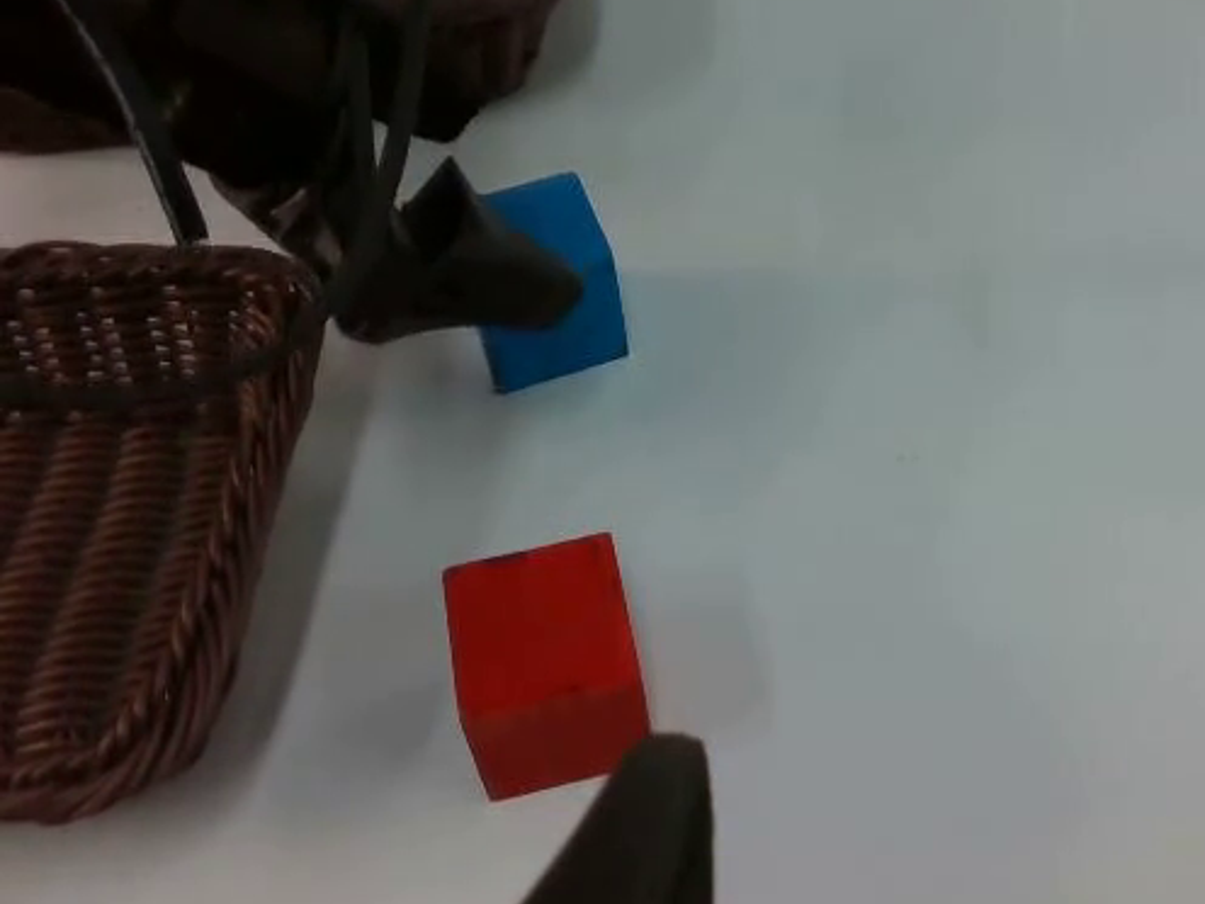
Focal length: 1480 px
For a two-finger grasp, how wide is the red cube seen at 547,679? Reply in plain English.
I'd estimate 4.7 centimetres.
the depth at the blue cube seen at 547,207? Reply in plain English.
Depth: 50.2 centimetres.
